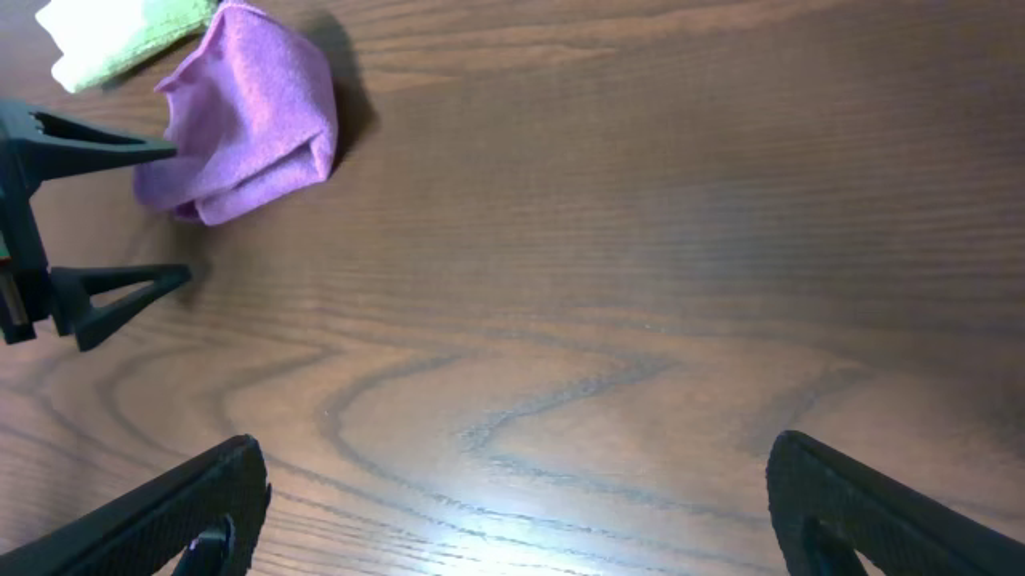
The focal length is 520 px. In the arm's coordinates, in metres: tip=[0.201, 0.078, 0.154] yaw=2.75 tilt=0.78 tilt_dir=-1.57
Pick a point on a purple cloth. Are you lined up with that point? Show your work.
Purple cloth: at (250, 95)
Where the gripper would land if lowered vertically: (635, 453)
Offset right in the image ≈ -0.224 m
Offset up in the image ≈ 0.218 m
Image right, in the arm's axes = (cos(yaw), sin(yaw)) = (cos(2.75), sin(2.75)) = (-0.924, 0.382)
Image up, in the arm's axes = (-sin(yaw), cos(yaw)) = (-0.382, -0.924)
Move = offset right * image right + offset up * image up = -0.224 * (-0.924, 0.382) + 0.218 * (-0.382, -0.924) = (0.124, -0.287) m
Target = tip + move = (0.201, 0.078) + (0.124, -0.287) = (0.325, -0.209) m
Distance to move = sqrt(0.124^2 + (-0.287)^2) = 0.313 m
Lined up (within 0.02 m)? 0.313 >= 0.02, so no
